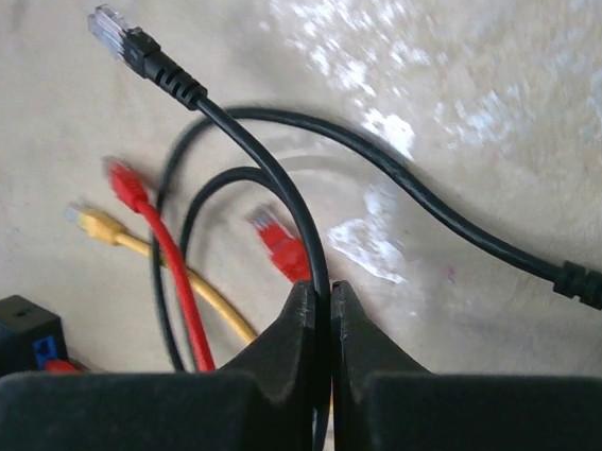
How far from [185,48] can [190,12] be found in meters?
0.014

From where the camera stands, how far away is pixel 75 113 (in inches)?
10.26

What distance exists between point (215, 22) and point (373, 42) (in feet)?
0.235

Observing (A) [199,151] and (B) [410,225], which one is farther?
(A) [199,151]

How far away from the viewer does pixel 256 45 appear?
0.177 metres

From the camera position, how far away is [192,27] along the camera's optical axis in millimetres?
194

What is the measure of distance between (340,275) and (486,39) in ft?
0.313

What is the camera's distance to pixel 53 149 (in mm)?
283

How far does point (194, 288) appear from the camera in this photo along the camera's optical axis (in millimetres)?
227

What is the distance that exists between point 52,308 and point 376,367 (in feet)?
1.075

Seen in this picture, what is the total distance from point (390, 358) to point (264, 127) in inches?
4.82

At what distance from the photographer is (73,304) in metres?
0.320

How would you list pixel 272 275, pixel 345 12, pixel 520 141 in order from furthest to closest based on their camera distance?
pixel 272 275 → pixel 345 12 → pixel 520 141

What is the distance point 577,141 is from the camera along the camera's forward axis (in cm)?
12.1

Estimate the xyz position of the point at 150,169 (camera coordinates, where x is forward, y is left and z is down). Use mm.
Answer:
(234, 74, -28)

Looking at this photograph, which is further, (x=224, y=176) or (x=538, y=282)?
(x=224, y=176)

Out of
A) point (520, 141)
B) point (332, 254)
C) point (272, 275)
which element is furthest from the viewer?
point (272, 275)

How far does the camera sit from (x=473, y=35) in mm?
130

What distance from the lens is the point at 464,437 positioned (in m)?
0.030

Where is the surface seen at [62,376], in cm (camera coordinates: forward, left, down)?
(3.5, 1.8, 1.1)

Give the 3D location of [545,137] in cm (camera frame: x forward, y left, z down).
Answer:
(12.5, -6.8, -2.5)

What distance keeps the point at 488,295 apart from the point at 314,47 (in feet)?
0.337

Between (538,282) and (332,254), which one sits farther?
(332,254)
